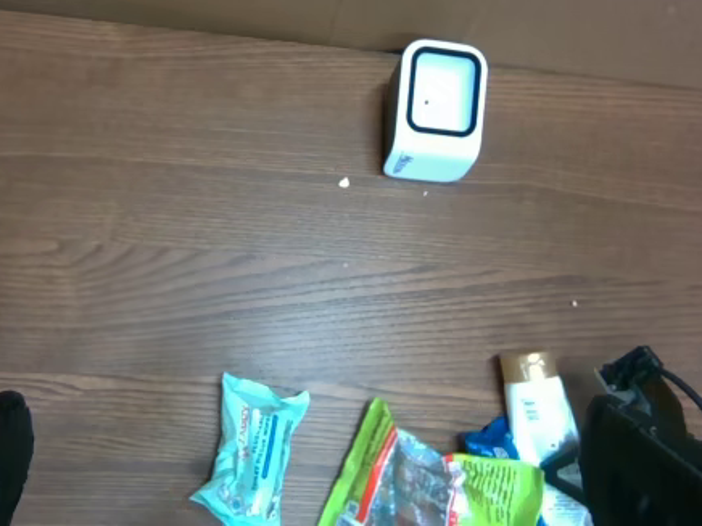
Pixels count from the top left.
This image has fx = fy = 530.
The packet seen at (242, 493) is located 37.0cm from the end effector's fingertips.
